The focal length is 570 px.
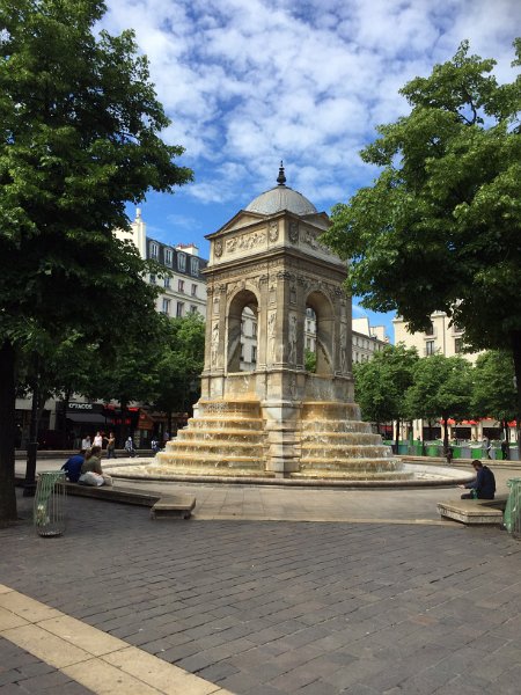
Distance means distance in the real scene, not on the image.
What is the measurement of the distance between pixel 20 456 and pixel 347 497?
65.7 feet

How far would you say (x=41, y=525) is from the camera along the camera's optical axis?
8.62 metres

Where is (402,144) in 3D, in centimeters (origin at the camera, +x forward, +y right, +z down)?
(1197, 300, -430)

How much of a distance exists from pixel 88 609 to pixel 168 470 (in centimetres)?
1364

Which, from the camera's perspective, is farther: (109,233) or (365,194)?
(365,194)

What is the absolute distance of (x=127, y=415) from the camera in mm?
47719

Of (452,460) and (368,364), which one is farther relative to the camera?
(368,364)

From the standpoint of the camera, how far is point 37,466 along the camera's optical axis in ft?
78.0

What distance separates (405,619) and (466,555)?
3199 mm

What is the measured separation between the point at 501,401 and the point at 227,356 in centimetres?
2624

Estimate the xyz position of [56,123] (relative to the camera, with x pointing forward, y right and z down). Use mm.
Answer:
(9891, -3574, -3918)

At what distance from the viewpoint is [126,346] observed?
1105 centimetres

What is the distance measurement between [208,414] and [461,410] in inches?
1213

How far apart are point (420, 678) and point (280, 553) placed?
3.89 m

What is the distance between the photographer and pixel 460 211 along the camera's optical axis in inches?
396

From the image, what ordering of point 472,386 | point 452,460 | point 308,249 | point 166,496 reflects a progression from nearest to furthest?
point 166,496, point 308,249, point 452,460, point 472,386

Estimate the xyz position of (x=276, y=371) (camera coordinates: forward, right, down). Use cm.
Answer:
(2069, 57, 87)

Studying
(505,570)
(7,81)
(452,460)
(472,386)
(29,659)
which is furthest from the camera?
(472,386)

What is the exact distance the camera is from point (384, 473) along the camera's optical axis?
18.8 m

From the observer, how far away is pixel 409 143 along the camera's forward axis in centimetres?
1165

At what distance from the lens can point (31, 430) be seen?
1466 centimetres

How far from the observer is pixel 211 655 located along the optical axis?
418cm

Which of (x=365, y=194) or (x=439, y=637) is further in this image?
(x=365, y=194)
